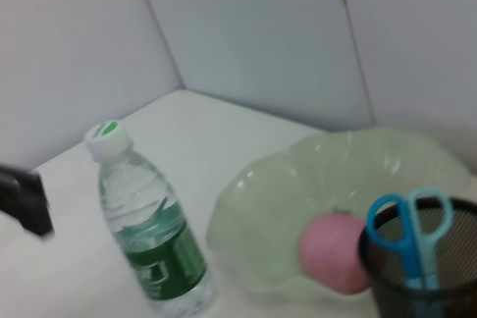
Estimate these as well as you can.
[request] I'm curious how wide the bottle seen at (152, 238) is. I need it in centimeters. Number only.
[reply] 6
